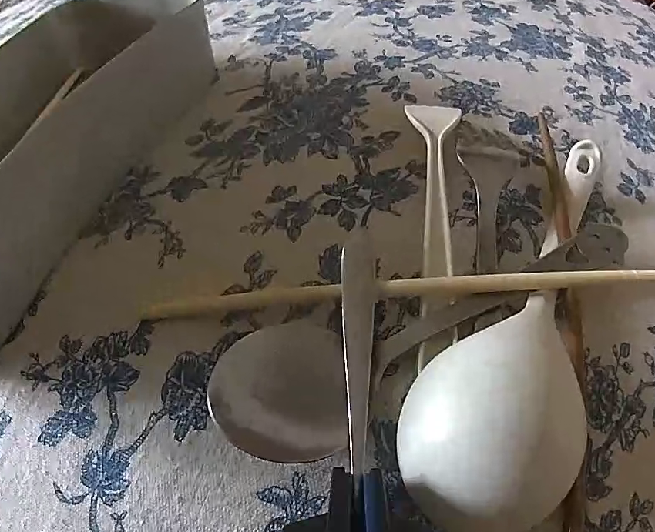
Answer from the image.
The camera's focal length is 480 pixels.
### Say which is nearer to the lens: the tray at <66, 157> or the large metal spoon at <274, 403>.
The large metal spoon

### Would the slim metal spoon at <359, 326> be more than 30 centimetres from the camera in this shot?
No

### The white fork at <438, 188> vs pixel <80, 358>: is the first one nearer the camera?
No

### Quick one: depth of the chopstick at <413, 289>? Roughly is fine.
About 15 centimetres

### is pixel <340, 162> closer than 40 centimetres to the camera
Yes

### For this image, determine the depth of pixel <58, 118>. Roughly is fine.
About 15 centimetres

